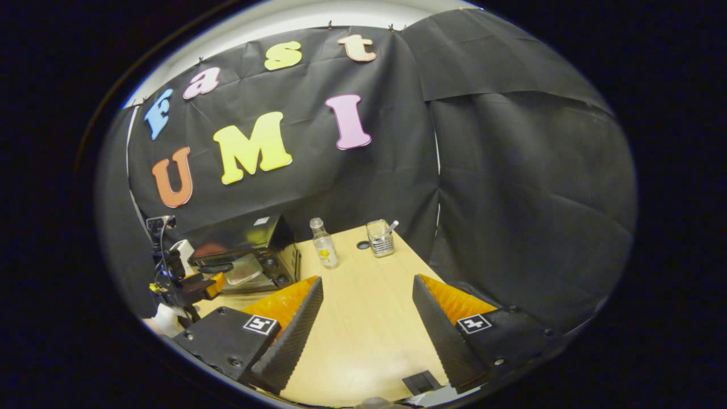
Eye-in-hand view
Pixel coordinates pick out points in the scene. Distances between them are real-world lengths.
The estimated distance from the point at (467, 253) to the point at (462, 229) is 0.17 m.
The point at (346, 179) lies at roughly 0.82 m from the camera.
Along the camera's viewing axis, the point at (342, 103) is 0.69 m out.
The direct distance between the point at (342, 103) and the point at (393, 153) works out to 0.38 m.
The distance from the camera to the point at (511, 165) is 0.49 m.
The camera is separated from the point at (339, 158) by 0.78 m.
